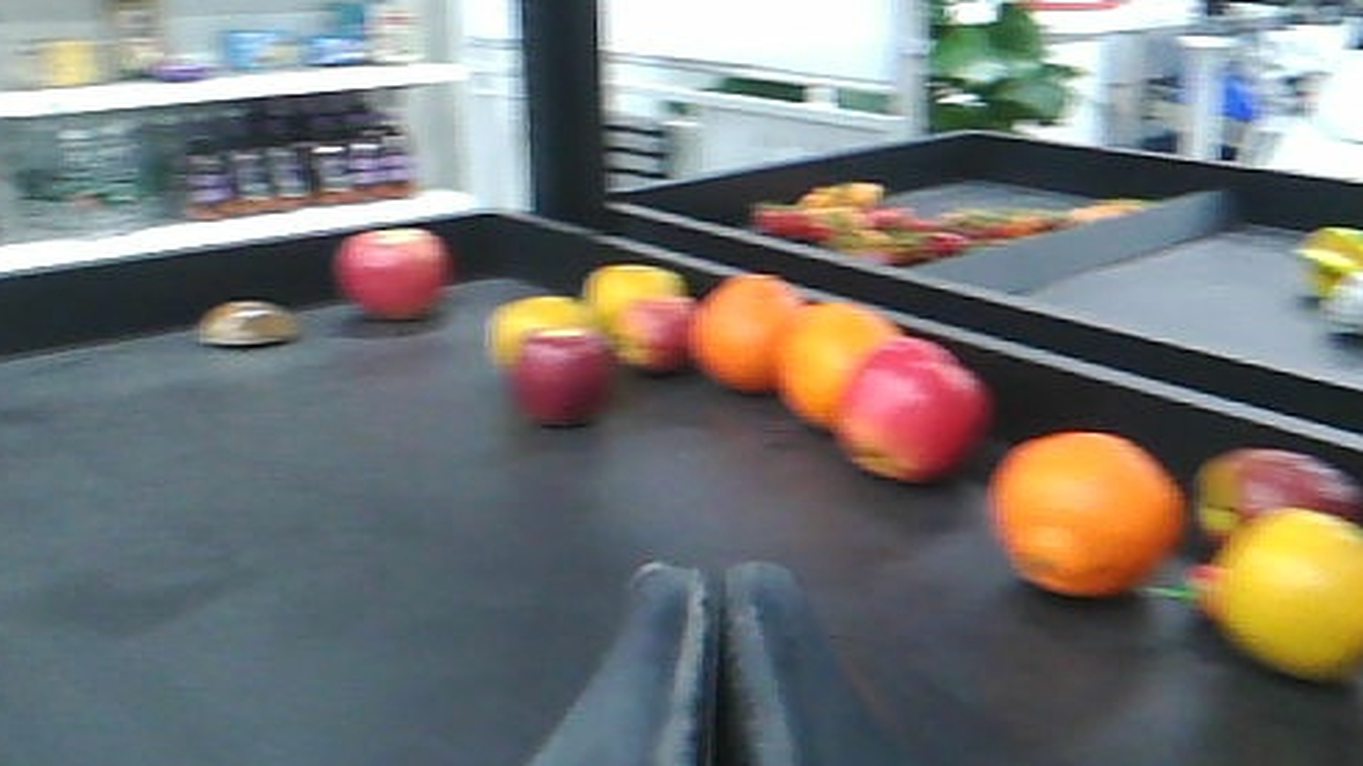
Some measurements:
What depth does the camera see the round dark-red apple at (x=395, y=270) at in metres? Format: JSON
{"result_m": 1.28}
Give me the width of the round dark-red apple at (x=395, y=270), please. I need it in metres. Format: JSON
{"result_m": 0.11}
